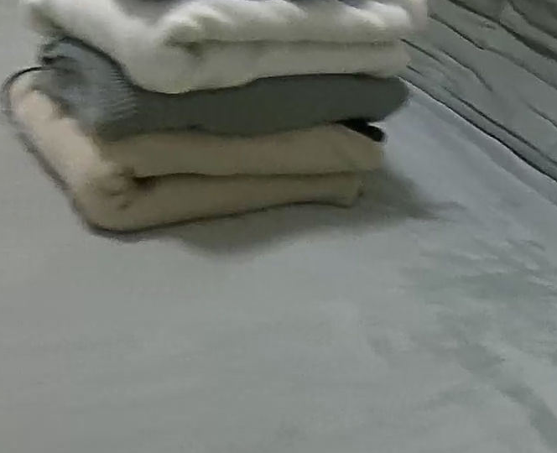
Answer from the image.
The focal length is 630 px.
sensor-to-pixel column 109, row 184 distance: 29.8 cm
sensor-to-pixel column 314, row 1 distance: 30.6 cm
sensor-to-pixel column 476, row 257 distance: 38.0 cm
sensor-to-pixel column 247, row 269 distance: 31.4 cm
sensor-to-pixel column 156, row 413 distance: 21.6 cm
